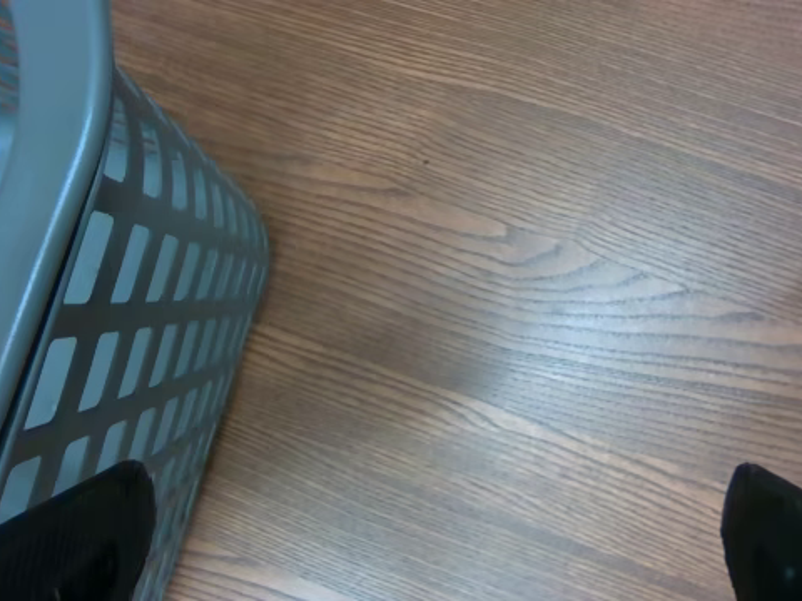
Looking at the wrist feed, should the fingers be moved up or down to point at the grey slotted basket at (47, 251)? up
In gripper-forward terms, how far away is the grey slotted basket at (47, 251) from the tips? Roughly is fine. 52 mm
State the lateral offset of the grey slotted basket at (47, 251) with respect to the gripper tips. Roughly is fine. 93 mm left
